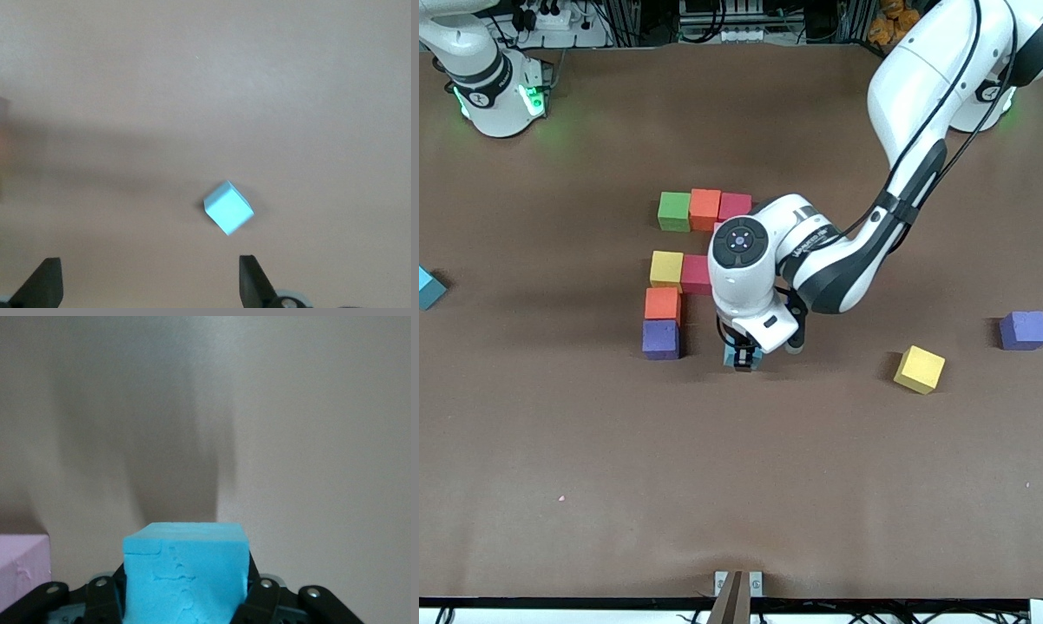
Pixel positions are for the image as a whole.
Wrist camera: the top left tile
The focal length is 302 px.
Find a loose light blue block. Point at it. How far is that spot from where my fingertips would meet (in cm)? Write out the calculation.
Where the fingertips would meet: pixel (151, 259), depth ≈ 16.4 cm
Loose light blue block: pixel (228, 207), depth ≈ 51.4 cm
Ahead = object depth − fingertip depth = 51.4 − 16.4 = 35.0 cm
Right of the fingertips ≈ 10.9 cm
Down from the fingertips ≈ 3.7 cm
Distance = √(ahead² + right² + down²) = √(35.0² + 10.9² + 3.7²) = 36.8 cm
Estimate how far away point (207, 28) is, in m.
0.522
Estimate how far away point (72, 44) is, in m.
0.539
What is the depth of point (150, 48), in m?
0.533
